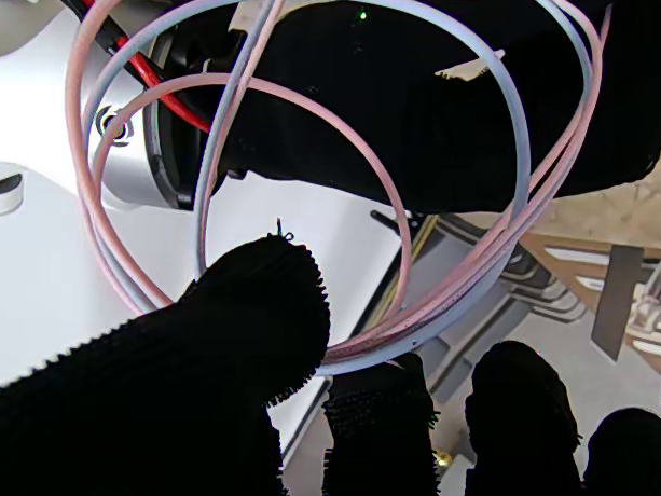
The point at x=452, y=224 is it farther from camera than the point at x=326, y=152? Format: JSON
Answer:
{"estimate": true}
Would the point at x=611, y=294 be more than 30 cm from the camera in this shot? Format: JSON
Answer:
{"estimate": true}
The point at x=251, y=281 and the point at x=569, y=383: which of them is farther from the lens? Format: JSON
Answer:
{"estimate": "point at x=569, y=383"}
